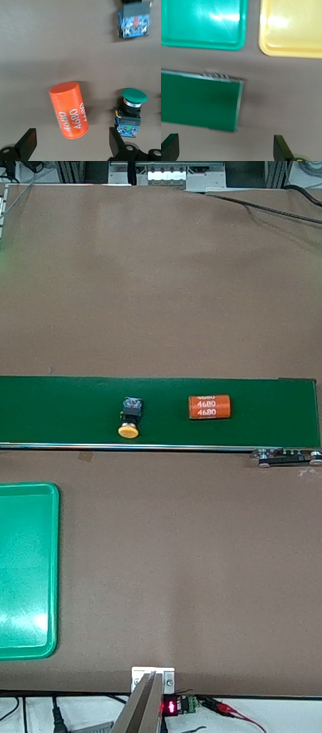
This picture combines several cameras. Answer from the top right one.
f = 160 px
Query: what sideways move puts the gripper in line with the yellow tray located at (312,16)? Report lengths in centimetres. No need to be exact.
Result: Right by 22 centimetres
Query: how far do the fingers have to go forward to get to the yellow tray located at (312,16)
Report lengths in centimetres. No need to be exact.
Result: 31 centimetres
